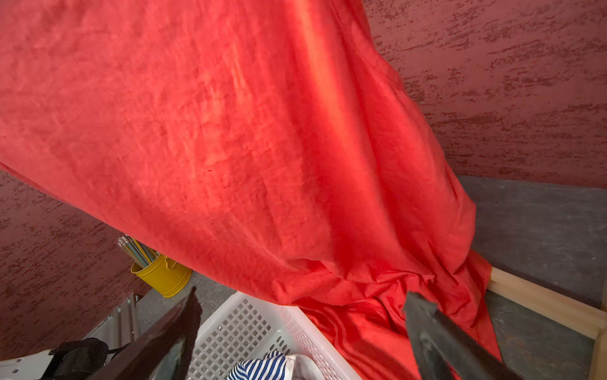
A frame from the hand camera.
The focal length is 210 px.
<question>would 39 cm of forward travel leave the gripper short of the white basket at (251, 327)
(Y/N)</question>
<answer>N</answer>
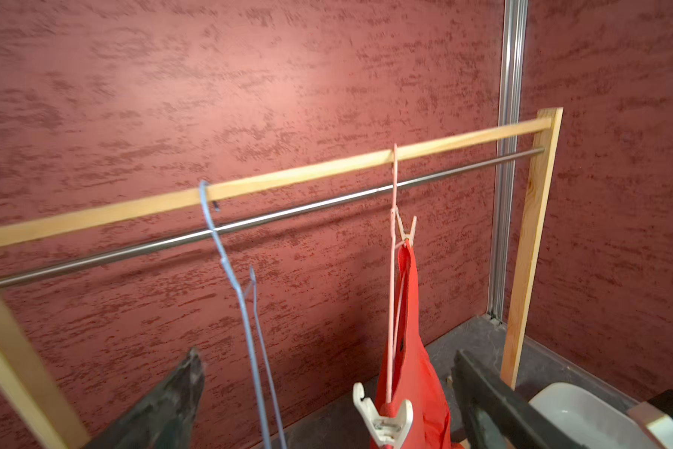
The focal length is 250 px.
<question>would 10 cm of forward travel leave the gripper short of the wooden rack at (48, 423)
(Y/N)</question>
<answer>N</answer>
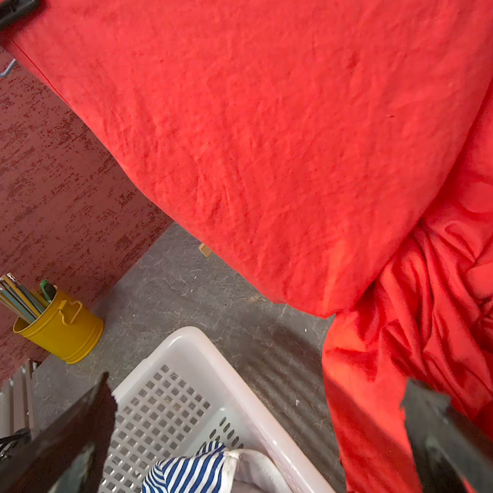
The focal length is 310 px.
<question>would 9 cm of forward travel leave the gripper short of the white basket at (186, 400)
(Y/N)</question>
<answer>Y</answer>
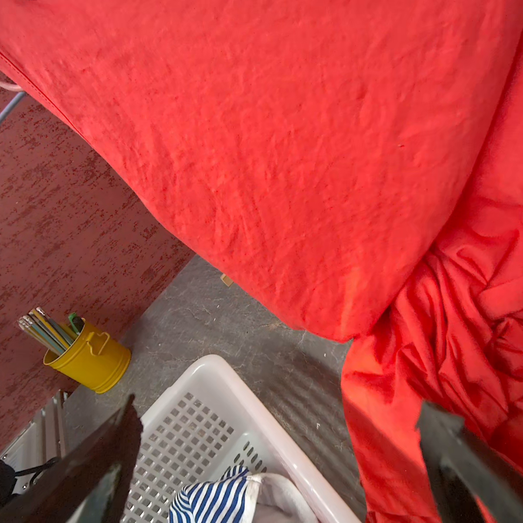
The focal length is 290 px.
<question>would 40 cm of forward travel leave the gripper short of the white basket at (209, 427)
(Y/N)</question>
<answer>N</answer>
